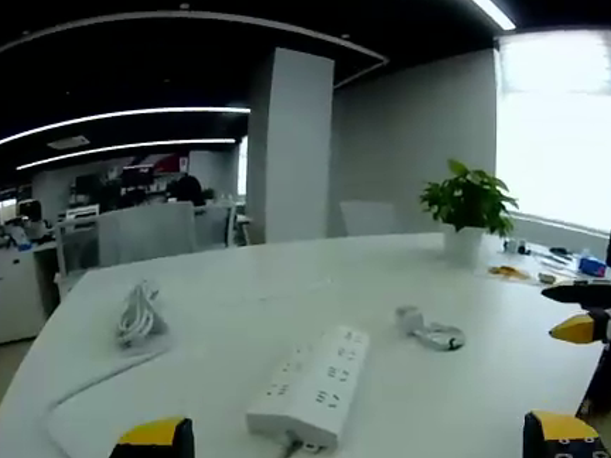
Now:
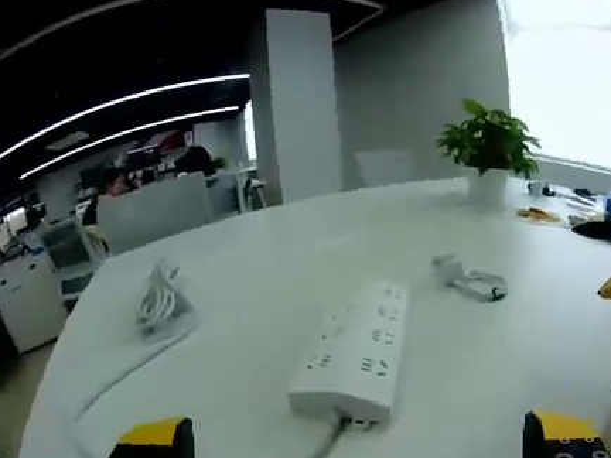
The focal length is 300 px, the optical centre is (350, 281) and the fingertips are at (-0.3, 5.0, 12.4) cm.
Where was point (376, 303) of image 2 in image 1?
[337, 344]
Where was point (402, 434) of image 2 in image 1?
out of view
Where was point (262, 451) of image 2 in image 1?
out of view
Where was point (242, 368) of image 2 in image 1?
[208, 389]
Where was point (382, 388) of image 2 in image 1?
[332, 418]
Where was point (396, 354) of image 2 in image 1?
[349, 390]
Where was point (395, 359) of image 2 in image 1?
[347, 395]
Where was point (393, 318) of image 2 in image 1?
[351, 359]
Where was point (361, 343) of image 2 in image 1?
[318, 377]
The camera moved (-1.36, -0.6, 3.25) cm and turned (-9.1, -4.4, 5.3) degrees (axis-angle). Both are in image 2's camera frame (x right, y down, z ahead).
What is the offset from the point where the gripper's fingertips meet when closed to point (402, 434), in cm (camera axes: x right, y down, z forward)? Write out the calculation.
Match in image 1: out of view, so can't triangulate
Depth ≈ 21.9 cm
Right of the camera ≈ 4.2 cm
Down from the camera ≈ 12.5 cm
Offset = (right, down, depth) − fingertips = (4.2, 12.5, 21.9) − (-0.3, 5.0, 12.4) = (4.5, 7.5, 9.5) cm
If I closed now, would that point be between the fingertips? no
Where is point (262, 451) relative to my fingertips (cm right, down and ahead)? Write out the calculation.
Match in image 1: out of view, so can't triangulate
Depth ≈ 21.0 cm
Right of the camera ≈ -7.2 cm
Down from the camera ≈ 14.0 cm
Offset = (right, down, depth) − fingertips = (-7.2, 14.0, 21.0) − (-0.3, 5.0, 12.4) = (-6.9, 9.0, 8.6) cm
If I closed now, would that point be between the fingertips? no
